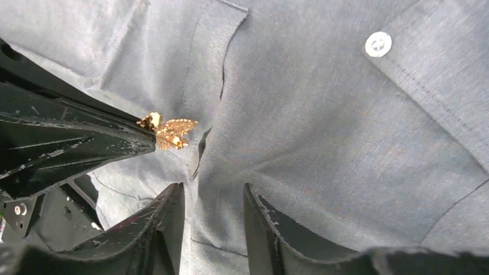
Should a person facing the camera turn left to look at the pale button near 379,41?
yes
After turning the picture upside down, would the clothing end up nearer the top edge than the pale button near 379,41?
yes
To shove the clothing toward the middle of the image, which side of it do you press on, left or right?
right
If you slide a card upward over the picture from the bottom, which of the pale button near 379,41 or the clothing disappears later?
the pale button
